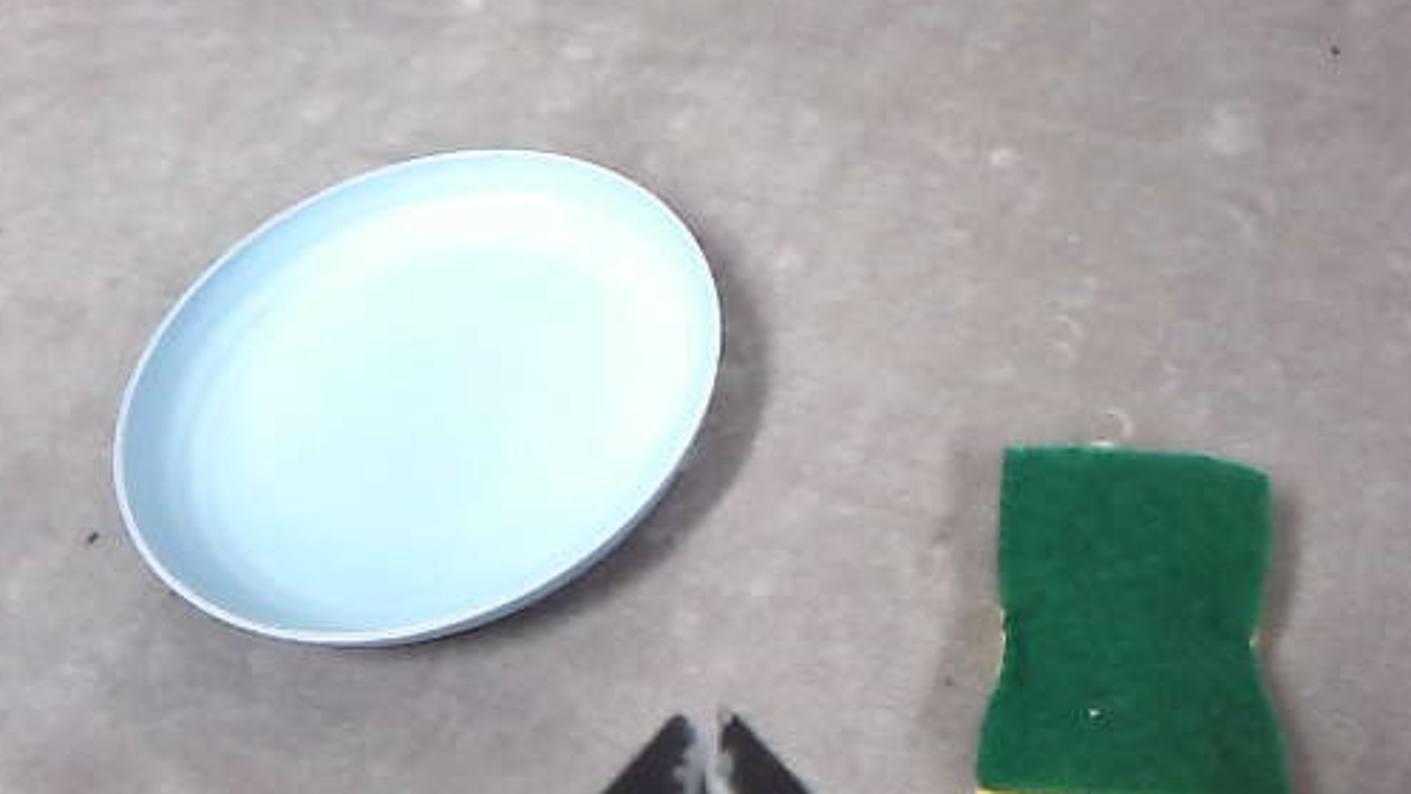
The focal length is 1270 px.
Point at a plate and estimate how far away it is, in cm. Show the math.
Position in the image: (423, 392)
Edges: (134, 544), (704, 259)
Size in pixels = sqrt((704 - 134)^2 + (544 - 259)^2) = 637 px
Physical size: about 19.7 cm
Distance = focal length * physical size / size in pixels = 1270 * 19.7 / 637 = 39.3 cm
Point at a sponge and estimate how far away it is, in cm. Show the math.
Position in the image: (1131, 653)
Edges: (1005, 644), (1265, 668)
Size in pixels = sqrt((1265 - 1005)^2 + (668 - 644)^2) = 261 px
Physical size: about 6.2 cm
Distance = focal length * physical size / size in pixels = 1270 * 6.2 / 261 = 30.2 cm
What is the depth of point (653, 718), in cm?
35.8
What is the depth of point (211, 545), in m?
0.398
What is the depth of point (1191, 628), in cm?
31.5
